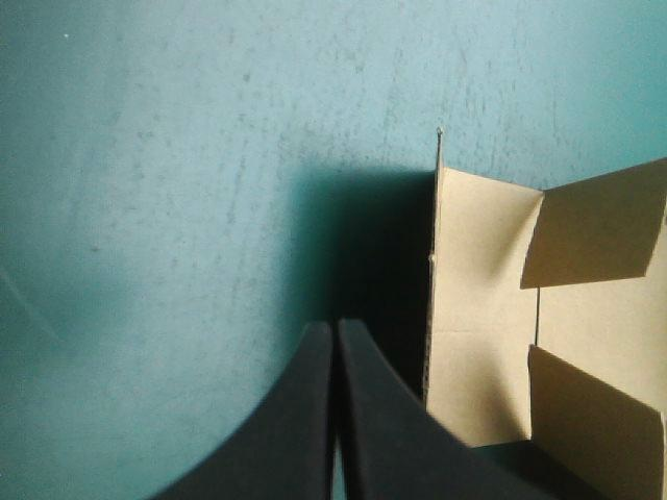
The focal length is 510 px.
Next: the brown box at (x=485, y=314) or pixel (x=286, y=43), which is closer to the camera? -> pixel (x=286, y=43)
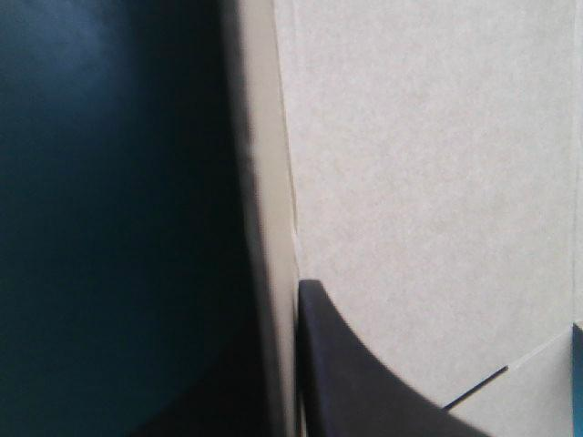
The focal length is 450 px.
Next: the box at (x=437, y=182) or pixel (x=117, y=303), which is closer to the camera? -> pixel (x=117, y=303)
